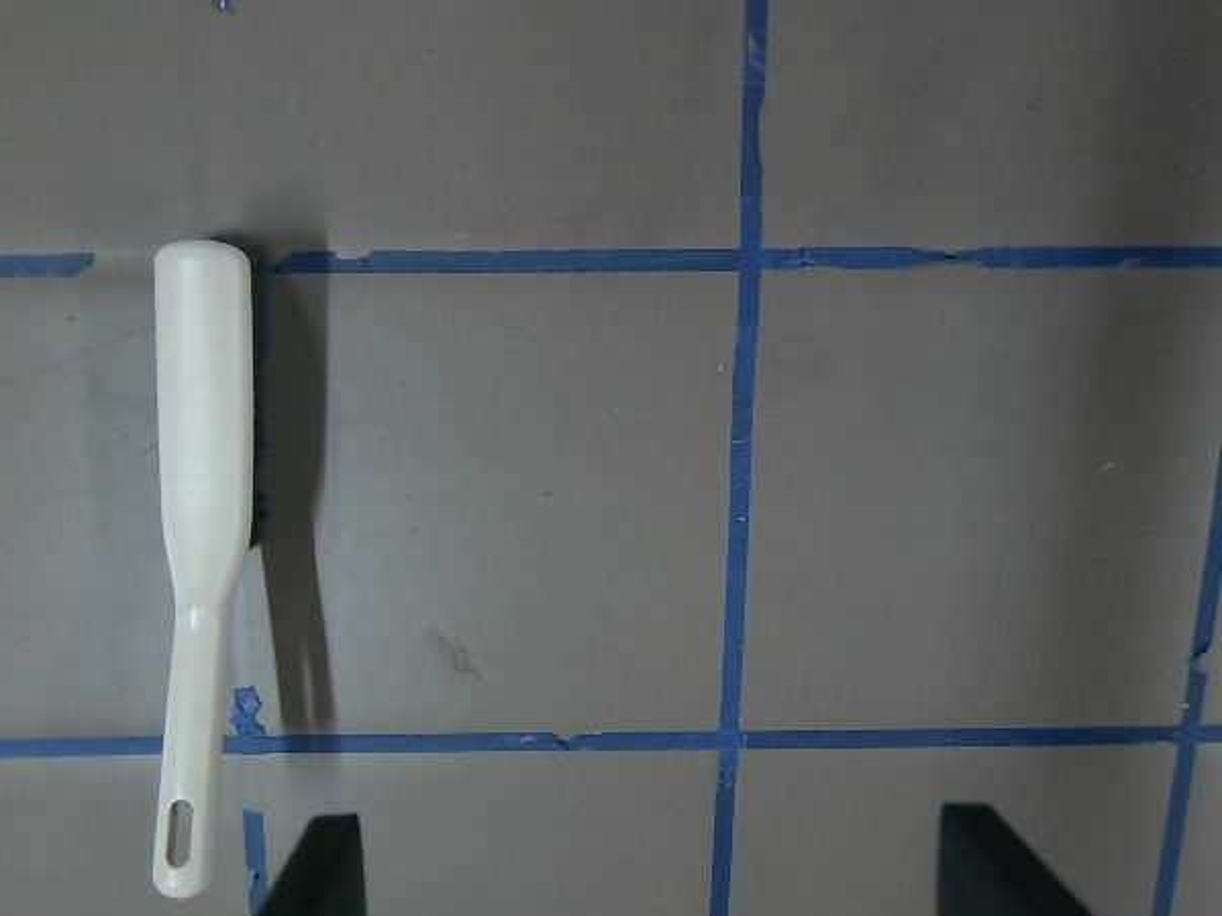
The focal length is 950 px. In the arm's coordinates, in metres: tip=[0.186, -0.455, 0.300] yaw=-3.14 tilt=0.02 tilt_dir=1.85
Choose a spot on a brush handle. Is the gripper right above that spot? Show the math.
Brush handle: at (205, 276)
Where the gripper would land: (595, 525)
Error right in the image ≈ -0.159 m
Error up in the image ≈ 0.116 m
Image right, in the arm's axes = (cos(yaw), sin(yaw)) = (cos(-3.14), sin(-3.14)) = (-1.000, -0.002)
Image up, in the arm's axes = (-sin(yaw), cos(yaw)) = (0.002, -1.000)
Move = error right × image right + error up × image up = -0.159 × (-1.000, -0.002) + 0.116 × (0.002, -1.000) = (0.159, -0.116) m
Goal = tip + move = (0.186, -0.455) + (0.159, -0.116) = (0.345, -0.571) m
Distance to move = √(0.159² + (-0.116)²) = 0.197 m
Lined up (within 0.02 m)? 0.197 ≥ 0.02, so no
